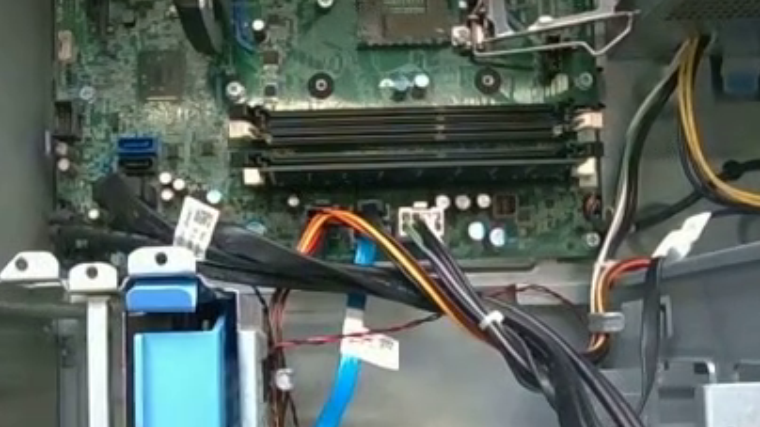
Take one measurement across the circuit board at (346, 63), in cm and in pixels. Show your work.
Real size ≈ 24.0 cm
Endpoints: (57, 63), (593, 63)
Apparent size = 593 - 57 = 536 px
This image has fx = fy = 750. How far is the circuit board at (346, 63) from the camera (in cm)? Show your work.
Depth = focal length · real size / apparent size = 750 · 24.0 / 536 = 33.6 cm
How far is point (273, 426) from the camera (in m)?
0.27
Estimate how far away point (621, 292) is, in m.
0.30
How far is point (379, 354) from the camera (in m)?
0.29
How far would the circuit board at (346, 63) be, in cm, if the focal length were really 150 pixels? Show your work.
Depth = focal length · real size / apparent size = 150 · 24.0 / 536 = 6.7 cm
